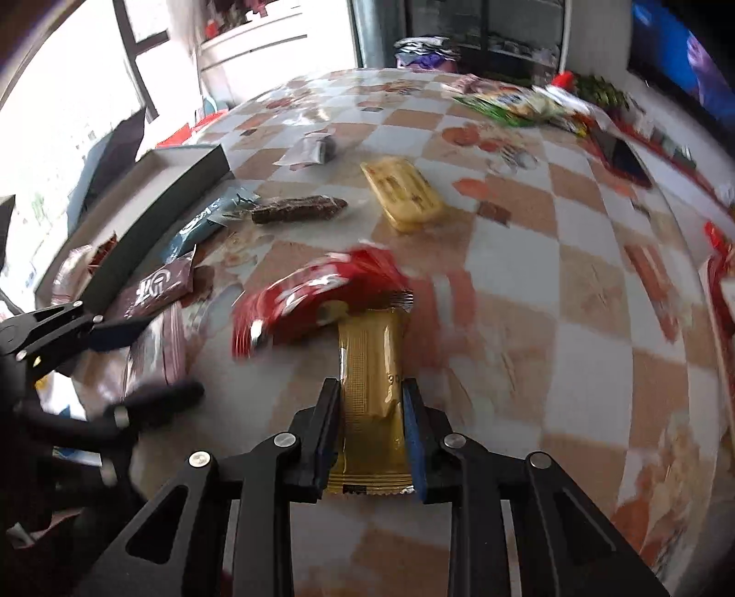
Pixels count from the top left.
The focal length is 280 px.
Which of these two is further from the camera: the point at (491, 359), the gold snack bar at (372, 400)? Reply in plain English.
=> I'd go with the point at (491, 359).
Which lies at the greater depth: the point at (342, 225) or the point at (496, 331)? Reply in plain English.
=> The point at (342, 225), by depth.
Quick one: depth of the point at (395, 488) in mm? A rough figure will do. Reply in plain English.
=> Its depth is about 94 millimeters.
Note to self: check how much farther the point at (229, 322) is from the camera than the point at (310, 530). (in mm) A rough figure will do. Reply in plain English.
=> 59 millimeters farther.
Calculate the distance from the gold snack bar at (372, 400) to the point at (395, 488). (in mm) A rough figure will do. Reply in plain English.
=> approx 37 millimeters
How distant is the point at (342, 225) from the point at (496, 331) in mm? A rough figure will do. Reply in plain English.
=> Around 120 millimeters, point to point.
